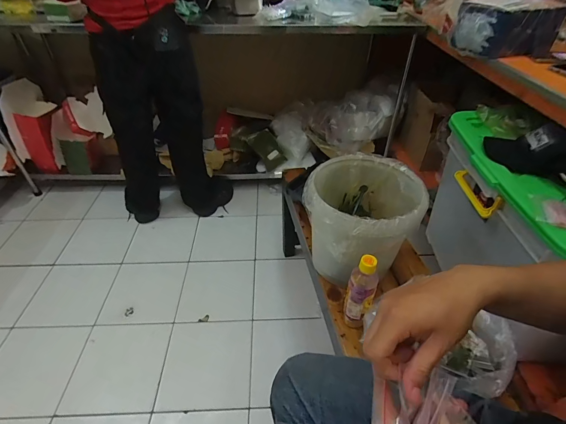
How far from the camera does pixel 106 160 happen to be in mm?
1848

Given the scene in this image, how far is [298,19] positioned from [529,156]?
1.142 meters

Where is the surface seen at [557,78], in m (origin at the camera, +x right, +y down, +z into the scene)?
(0.685, -0.335, 0.791)

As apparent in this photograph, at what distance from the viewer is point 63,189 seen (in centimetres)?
196.1

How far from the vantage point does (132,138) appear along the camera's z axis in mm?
1535

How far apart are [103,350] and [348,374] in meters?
1.018

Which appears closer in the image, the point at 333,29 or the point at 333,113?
the point at 333,29

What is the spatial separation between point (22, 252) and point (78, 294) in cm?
48.7

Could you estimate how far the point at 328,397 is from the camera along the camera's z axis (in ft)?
1.728

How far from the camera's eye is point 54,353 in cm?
116.4

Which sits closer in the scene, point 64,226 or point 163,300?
point 163,300

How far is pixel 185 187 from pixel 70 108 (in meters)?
0.782

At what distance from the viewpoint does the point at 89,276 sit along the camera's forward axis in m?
1.417

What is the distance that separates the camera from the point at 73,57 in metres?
1.912

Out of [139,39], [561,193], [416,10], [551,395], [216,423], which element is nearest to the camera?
[561,193]

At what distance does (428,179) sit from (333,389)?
1250mm

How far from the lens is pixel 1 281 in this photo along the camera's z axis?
1.425 metres

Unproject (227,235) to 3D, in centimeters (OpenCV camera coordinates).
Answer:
(-30.0, 12.6, 170.7)

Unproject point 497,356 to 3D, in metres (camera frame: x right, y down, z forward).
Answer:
(0.421, 0.284, 0.621)

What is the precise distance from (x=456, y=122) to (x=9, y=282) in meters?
1.897

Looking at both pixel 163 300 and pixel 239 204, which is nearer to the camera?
pixel 163 300

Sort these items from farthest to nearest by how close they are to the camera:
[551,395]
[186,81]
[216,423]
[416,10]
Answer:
[416,10]
[186,81]
[216,423]
[551,395]

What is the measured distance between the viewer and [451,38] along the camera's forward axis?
3.368 feet
